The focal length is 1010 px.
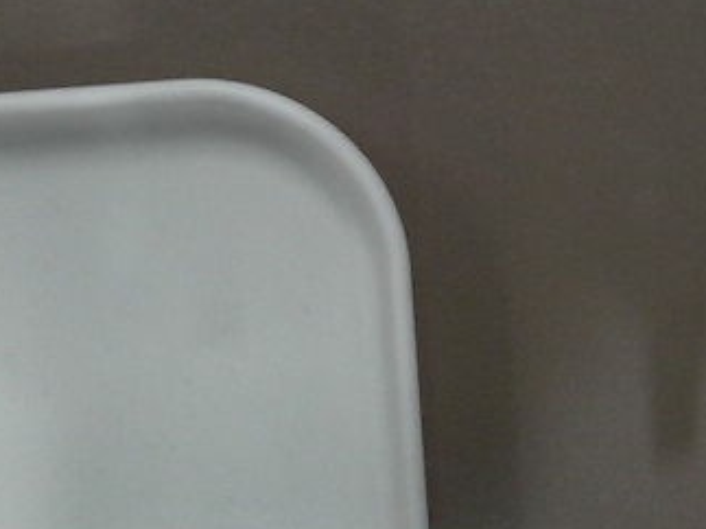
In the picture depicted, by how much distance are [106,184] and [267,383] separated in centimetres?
4.6

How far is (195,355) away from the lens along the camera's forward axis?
0.614ft

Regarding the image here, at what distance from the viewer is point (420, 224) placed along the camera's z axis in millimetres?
181

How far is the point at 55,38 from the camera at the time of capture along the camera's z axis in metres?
0.174

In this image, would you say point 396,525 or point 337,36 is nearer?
point 337,36

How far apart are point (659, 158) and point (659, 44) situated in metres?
0.020

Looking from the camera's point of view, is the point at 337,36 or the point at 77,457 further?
the point at 77,457

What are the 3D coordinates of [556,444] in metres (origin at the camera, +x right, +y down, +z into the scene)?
(0.038, 0.034, 0.192)

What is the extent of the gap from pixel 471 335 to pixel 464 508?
0.035 meters

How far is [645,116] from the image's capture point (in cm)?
17.3

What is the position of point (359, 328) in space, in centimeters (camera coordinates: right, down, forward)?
(0.1, 1.1, 18.4)

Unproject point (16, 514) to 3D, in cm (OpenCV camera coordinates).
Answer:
(-6.2, 4.6, 19.7)

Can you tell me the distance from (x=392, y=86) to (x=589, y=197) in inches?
1.59

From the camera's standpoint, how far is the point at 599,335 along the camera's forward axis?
0.185m

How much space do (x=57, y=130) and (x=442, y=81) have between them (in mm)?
67

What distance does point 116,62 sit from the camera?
0.572ft

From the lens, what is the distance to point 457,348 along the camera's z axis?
187 millimetres

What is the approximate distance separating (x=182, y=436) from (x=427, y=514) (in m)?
0.048

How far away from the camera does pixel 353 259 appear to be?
7.08 inches

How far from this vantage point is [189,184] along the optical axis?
0.584 ft

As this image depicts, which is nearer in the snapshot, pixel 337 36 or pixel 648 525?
pixel 337 36
